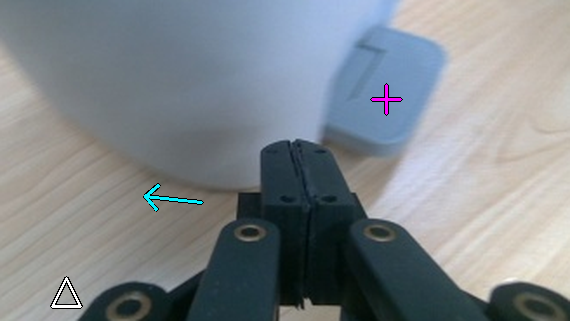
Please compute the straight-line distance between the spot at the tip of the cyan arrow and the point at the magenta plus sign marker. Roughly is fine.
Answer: 0.12 meters
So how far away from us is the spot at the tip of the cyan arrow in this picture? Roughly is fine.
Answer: 0.17 meters
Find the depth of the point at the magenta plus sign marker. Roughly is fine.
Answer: 0.16 meters
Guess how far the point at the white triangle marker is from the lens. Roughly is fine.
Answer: 0.15 meters
